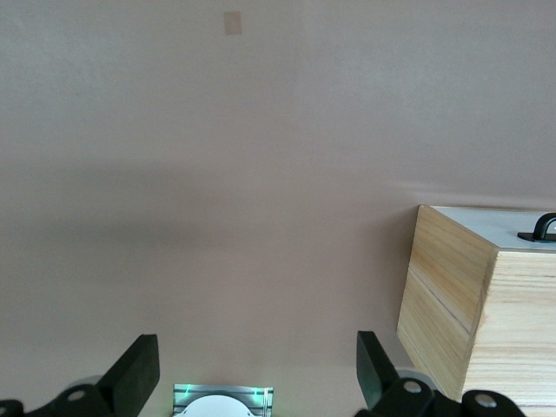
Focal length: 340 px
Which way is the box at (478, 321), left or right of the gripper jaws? Right
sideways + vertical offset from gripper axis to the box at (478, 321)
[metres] 0.244 metres to the right, 0.087 metres down
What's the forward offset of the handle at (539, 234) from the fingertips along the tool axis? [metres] 0.248 metres
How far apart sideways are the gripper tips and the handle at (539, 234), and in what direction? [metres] 0.328 metres to the right
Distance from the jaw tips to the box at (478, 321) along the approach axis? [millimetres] 225 millimetres
